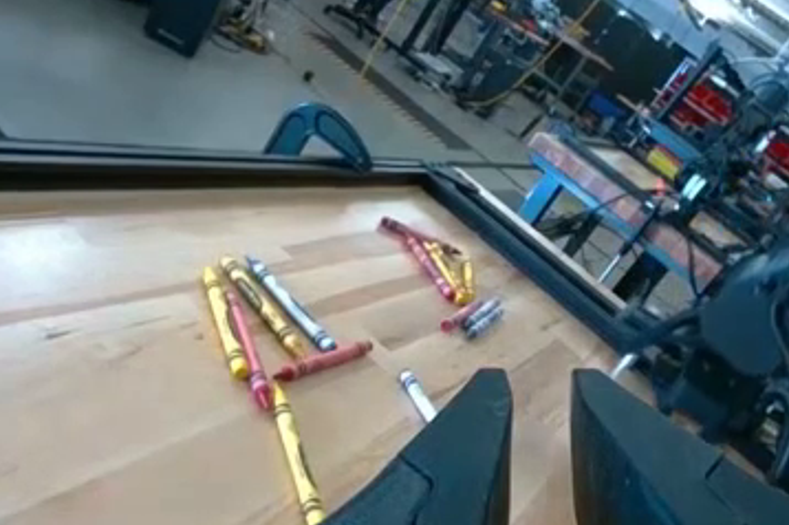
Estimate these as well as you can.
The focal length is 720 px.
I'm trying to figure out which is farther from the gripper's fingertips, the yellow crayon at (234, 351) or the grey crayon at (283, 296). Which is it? grey crayon
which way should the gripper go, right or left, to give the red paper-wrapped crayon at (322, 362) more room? right
